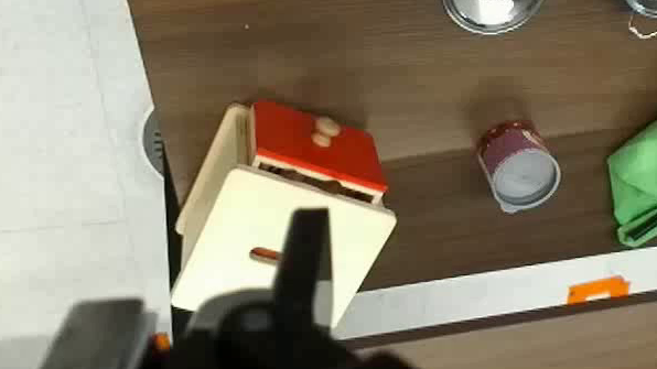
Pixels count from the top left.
distance the wood-grain table near x=374, y=54 to the tin can near x=515, y=154 - 16.4cm.
distance the surface at x=553, y=28 to the surface at x=537, y=65 - 3.9cm.
distance the surface at x=260, y=143 to the surface at x=6, y=291 - 134.1cm.
distance the surface at x=575, y=138 to the surface at x=61, y=176 - 118.8cm.
